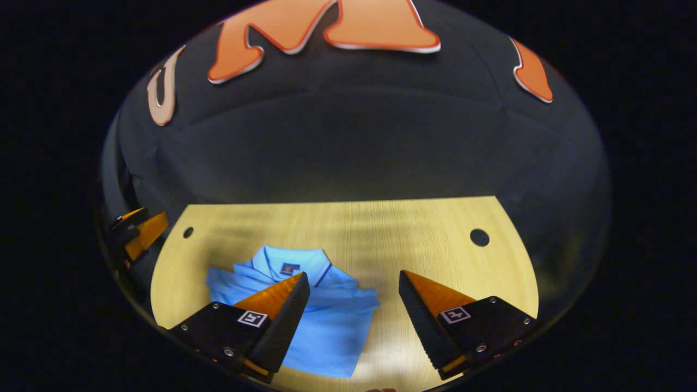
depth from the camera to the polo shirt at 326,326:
203 mm.
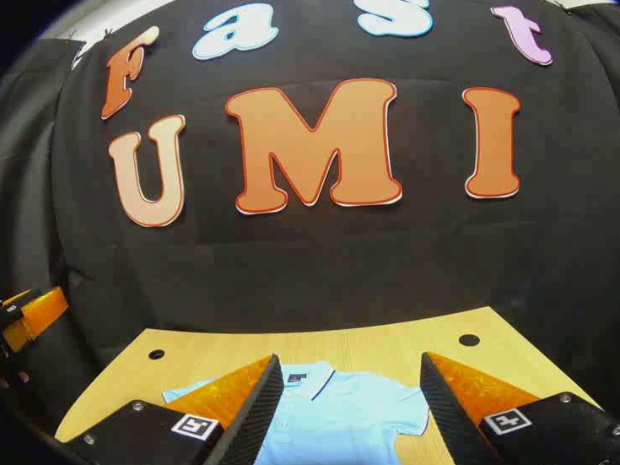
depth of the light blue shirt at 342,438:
311 mm.
